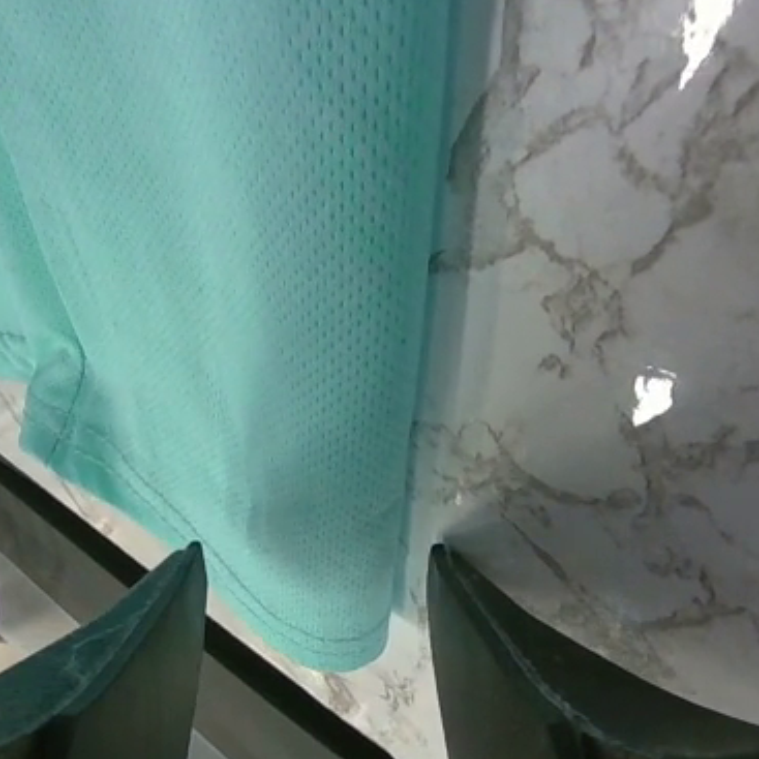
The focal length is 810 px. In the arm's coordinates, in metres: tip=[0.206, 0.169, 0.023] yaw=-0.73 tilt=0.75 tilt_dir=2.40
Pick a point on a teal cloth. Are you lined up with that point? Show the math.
Teal cloth: pixel (133, 187)
Where the gripper would land, going straight down: (314, 569)
Gap right in the image ≈ -0.044 m
Gap up in the image ≈ 0.057 m
Image right, in the arm's axes = (cos(yaw), sin(yaw)) = (cos(-0.73), sin(-0.73)) = (0.745, -0.667)
Image up, in the arm's axes = (-sin(yaw), cos(yaw)) = (0.667, 0.745)
Move = gap right * image right + gap up * image up = -0.044 * (0.745, -0.667) + 0.057 * (0.667, 0.745) = (0.005, 0.072) m
Target = tip + move = (0.206, 0.169) + (0.005, 0.072) = (0.211, 0.241) m
Distance to move = sqrt(0.005^2 + 0.072^2) = 0.072 m
Lined up (within 0.02 m)? 0.072 >= 0.02, so no
